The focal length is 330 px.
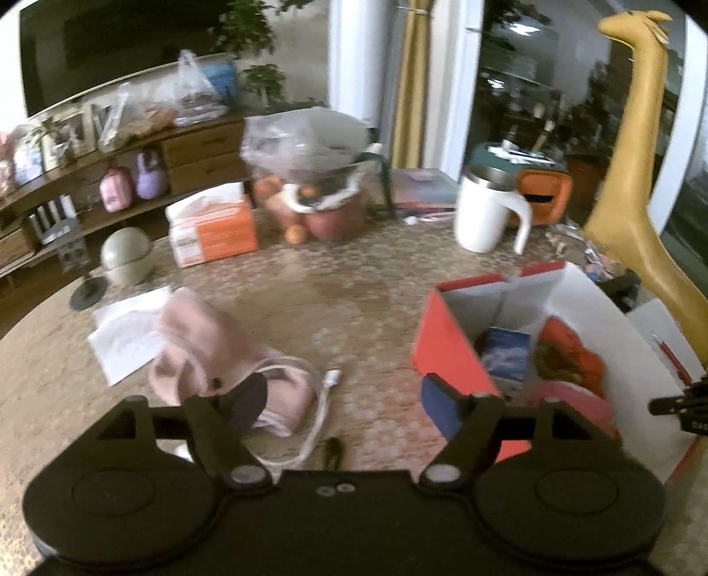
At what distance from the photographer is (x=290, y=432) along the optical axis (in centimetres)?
28.5

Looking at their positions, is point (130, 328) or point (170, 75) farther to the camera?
point (170, 75)

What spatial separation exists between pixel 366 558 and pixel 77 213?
6.600 feet

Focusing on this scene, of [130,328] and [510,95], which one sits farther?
[510,95]

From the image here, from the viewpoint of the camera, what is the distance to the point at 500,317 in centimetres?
35.8

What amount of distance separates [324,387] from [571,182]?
61.0 cm

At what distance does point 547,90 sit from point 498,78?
0.708 m

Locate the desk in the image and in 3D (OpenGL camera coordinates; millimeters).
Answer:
(354, 284), at (9, 24, -459)

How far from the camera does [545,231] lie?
22.23 inches

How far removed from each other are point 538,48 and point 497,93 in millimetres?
692

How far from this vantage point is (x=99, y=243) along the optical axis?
4.356ft

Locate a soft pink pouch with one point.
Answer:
[208,350]

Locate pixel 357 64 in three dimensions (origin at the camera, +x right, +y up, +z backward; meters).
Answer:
(0.048, 1.172, -1.329)

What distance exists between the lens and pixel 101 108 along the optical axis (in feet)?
3.597

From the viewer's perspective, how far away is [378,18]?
114.6cm

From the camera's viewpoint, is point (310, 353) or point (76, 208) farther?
point (76, 208)

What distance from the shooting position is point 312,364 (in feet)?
1.173

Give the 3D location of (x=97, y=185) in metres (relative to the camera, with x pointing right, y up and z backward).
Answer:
(-1.365, 0.629, -1.327)

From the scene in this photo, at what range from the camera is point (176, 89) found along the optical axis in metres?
1.206
